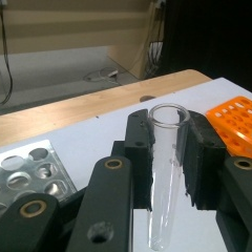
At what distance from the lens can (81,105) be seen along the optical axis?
1.539 feet

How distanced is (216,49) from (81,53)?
149.0 centimetres

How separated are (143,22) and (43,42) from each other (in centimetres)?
76.0

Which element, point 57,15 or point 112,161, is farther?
point 57,15

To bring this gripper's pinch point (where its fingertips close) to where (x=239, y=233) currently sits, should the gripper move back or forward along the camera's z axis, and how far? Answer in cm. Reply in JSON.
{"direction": "back", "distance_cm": 4.6}

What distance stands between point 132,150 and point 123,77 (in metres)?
1.991

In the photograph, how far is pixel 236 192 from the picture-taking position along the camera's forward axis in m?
0.061

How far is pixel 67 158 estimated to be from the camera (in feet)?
1.073

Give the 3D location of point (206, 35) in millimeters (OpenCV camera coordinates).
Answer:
(486, -548, 1340)

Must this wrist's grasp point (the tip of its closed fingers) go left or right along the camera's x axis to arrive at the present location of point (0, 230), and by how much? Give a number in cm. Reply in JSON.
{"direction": "left", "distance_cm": 4.6}

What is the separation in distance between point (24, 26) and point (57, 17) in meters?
0.198

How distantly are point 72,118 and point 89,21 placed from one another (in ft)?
4.250

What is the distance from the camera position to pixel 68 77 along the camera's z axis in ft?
6.376

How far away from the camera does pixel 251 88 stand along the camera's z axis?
1.156 metres

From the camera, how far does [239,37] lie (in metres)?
1.154

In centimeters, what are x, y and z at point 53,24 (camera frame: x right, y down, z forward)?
(-43.7, -62.0, 142.2)

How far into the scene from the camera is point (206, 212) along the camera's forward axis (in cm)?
28.1

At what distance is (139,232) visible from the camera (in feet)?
0.823

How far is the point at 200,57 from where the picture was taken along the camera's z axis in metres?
1.425

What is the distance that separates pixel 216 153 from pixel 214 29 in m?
1.415

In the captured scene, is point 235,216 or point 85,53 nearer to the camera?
point 235,216

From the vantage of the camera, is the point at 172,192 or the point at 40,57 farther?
the point at 40,57

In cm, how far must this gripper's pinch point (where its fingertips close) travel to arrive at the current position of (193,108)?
37.9

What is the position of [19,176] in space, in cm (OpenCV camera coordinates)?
(-9.3, 4.5, 20.6)

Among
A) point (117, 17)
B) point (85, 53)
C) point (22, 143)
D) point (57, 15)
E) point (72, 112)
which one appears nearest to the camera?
point (22, 143)

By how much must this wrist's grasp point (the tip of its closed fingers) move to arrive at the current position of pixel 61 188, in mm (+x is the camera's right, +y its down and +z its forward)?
(-73, 52, 91)

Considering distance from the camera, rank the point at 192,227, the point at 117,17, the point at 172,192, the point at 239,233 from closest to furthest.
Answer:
the point at 239,233, the point at 172,192, the point at 192,227, the point at 117,17
